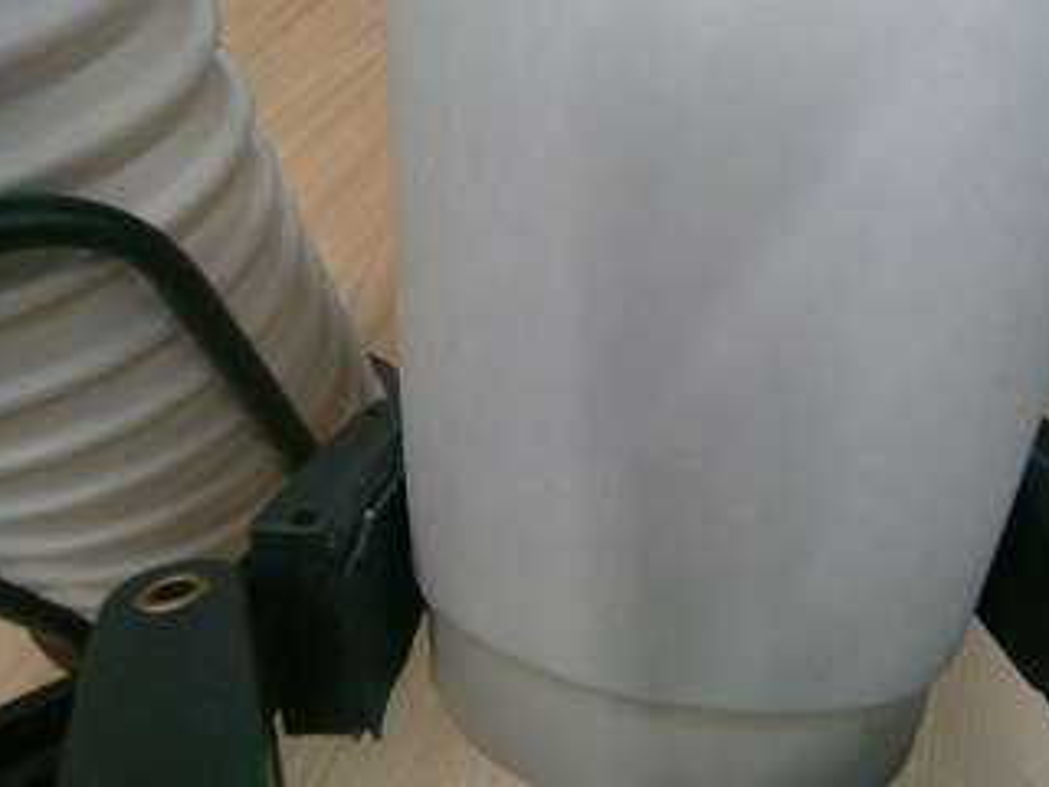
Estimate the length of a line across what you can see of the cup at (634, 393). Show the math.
True size ≈ 5.7 cm
Endpoints: (404, 393), (1047, 393)
Size in the image = 1047 − 404 = 643 px
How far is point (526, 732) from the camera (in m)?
0.070
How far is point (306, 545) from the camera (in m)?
0.066
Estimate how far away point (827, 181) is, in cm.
4.7
